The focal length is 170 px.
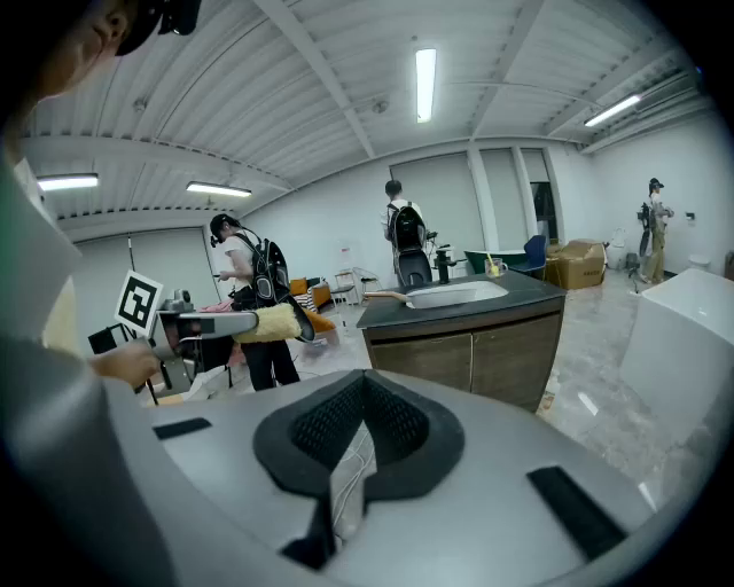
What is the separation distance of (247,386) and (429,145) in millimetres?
4576

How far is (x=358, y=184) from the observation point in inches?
128.12

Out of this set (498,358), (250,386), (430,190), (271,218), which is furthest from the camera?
(271,218)

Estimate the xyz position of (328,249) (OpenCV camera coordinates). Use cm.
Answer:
(-81.9, -84.1, 366.3)

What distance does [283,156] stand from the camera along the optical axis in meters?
2.407

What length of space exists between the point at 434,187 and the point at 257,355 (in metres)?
3.858

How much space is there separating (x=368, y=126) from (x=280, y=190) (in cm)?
247.6

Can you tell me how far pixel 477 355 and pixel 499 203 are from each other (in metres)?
3.695

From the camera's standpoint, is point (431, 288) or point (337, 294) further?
point (337, 294)

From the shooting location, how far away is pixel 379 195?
323.2 centimetres

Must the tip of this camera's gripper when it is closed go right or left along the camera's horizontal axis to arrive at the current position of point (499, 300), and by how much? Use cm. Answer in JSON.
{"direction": "right", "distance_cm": 50.8}

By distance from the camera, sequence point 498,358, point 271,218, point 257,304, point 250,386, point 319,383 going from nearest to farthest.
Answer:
point 319,383, point 498,358, point 257,304, point 250,386, point 271,218

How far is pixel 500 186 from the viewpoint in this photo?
2663 mm

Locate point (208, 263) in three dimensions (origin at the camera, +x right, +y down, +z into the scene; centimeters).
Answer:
(-383.9, -60.5, 332.2)

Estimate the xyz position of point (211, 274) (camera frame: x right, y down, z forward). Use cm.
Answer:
(-378.0, -32.8, 339.9)

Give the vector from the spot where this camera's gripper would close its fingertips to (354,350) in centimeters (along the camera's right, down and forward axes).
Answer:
(-12.2, 65.4, 178.8)

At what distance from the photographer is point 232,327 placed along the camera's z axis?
19.1 cm

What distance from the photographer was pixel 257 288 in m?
1.176

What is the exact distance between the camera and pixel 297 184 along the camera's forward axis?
3.399 meters

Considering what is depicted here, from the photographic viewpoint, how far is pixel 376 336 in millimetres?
628

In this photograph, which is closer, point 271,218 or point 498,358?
point 498,358

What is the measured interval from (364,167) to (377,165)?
287 mm

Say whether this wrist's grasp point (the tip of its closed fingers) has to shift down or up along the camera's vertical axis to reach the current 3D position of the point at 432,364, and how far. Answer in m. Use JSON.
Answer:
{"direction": "down", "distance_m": 0.237}

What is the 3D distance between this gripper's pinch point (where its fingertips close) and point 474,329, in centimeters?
60.0

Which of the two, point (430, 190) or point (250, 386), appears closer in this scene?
point (250, 386)

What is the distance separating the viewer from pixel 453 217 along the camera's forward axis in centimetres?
309.0

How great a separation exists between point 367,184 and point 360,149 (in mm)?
692
